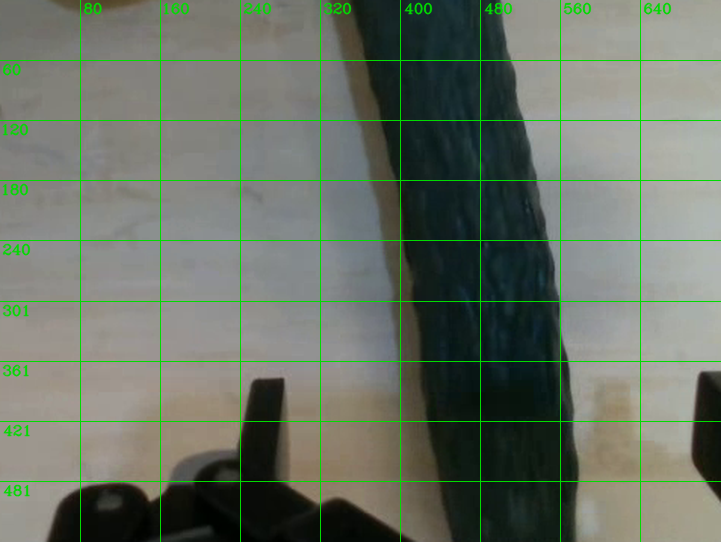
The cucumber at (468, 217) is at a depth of 206 mm.
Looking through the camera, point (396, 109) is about 213 mm away.
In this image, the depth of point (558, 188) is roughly 237 mm.
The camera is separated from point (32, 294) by 235 mm.
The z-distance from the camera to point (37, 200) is 239 mm.
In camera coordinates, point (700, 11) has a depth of 242 mm.
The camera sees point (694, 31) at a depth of 241 mm.
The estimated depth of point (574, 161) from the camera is 237 mm.
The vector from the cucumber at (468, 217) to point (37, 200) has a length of 114 mm.
